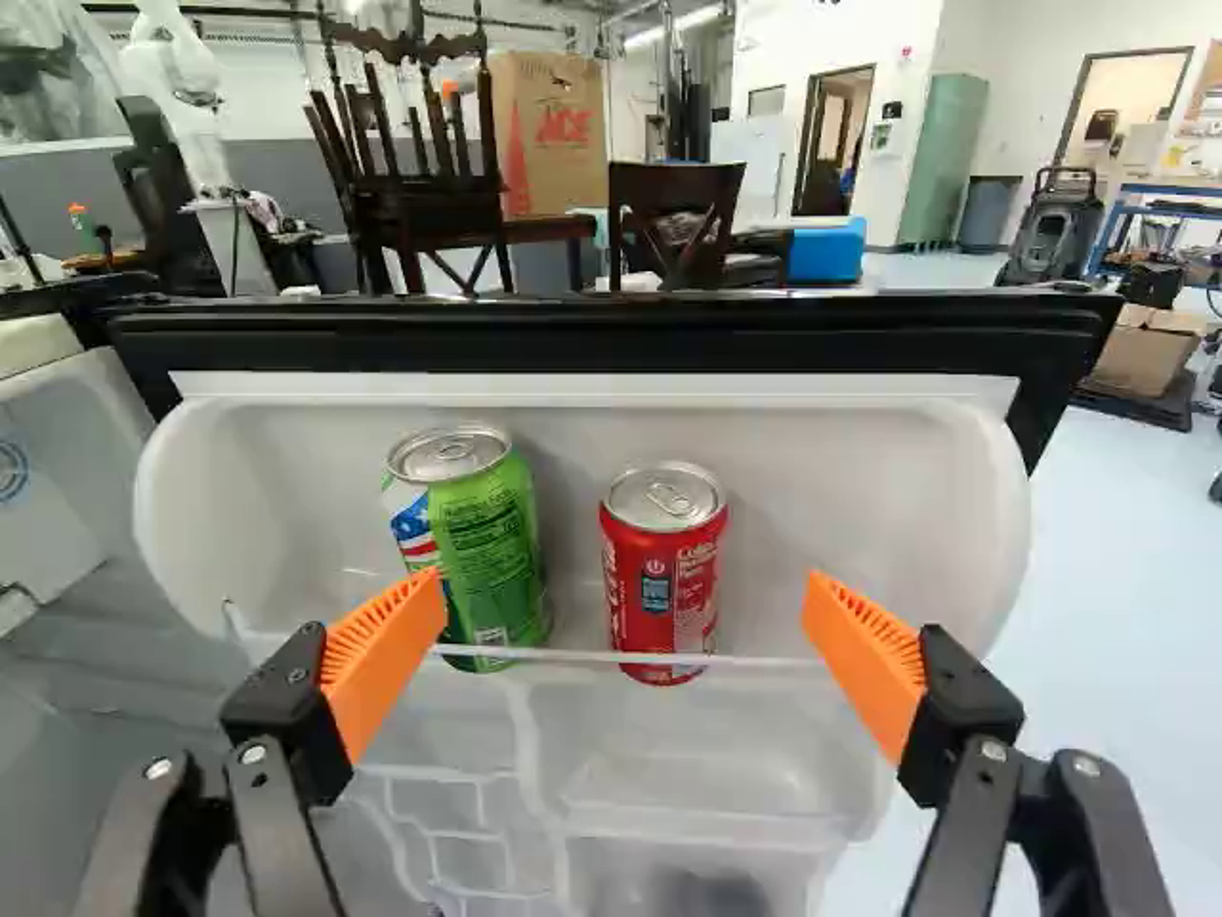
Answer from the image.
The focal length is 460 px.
**Question:** What's the distance from my viewpoint to the red can near (661, 575) (metres)? Number only.
**Answer:** 0.189

**Question:** What's the distance from my viewpoint to the cardboard box near (552, 134) (metres)? Number only.
**Answer:** 2.090

**Question:** What's the distance from my viewpoint to the blue box near (829, 251) (metres)? Number only.
**Answer:** 3.350

**Question:** What's the distance from my viewpoint to the green cabinet (metres)? Number only.
**Answer:** 5.378

**Question:** What's the distance from my viewpoint to the green can near (470, 543) (metres)? Number only.
**Answer:** 0.190

**Question:** What's the distance from my viewpoint to the thin pale rail (metres)? Number only.
**Answer:** 0.217

**Question:** How long do you think the green can near (470, 543) is (metres)? Number only.
**Answer:** 0.103

